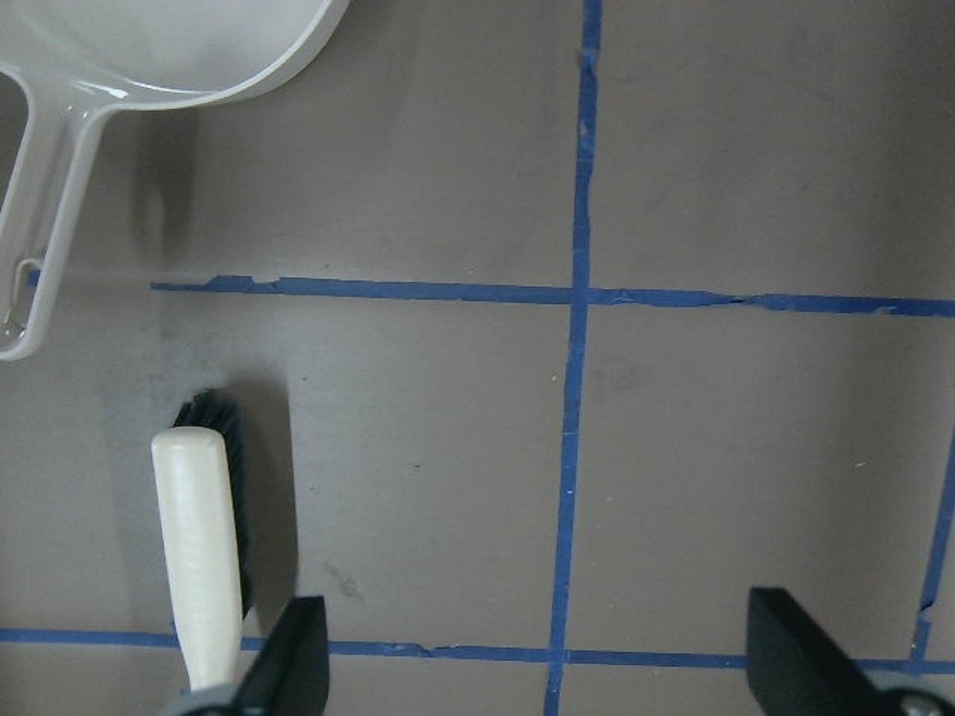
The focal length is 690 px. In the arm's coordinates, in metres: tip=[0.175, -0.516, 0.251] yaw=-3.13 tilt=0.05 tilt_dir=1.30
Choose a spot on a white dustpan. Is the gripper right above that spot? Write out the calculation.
White dustpan: at (87, 60)
Going straight down, the gripper lands at: (507, 385)
Error right in the picture ≈ -0.228 m
Error up in the picture ≈ 0.188 m
Picture right, in the arm's axes = (cos(yaw), sin(yaw)) = (cos(-3.13), sin(-3.13)) = (-1.000, -0.012)
Picture up, in the arm's axes = (-sin(yaw), cos(yaw)) = (0.012, -1.000)
Move = error right × picture right + error up × picture up = -0.228 × (-1.000, -0.012) + 0.188 × (0.012, -1.000) = (0.230, -0.185) m
New position = tip + move = (0.175, -0.516) + (0.230, -0.185) = (0.405, -0.701) m
Length of the move = √(0.230² + (-0.185)²) = 0.295 m
Lined up (within 0.02 m)? 0.295 ≥ 0.02, so no
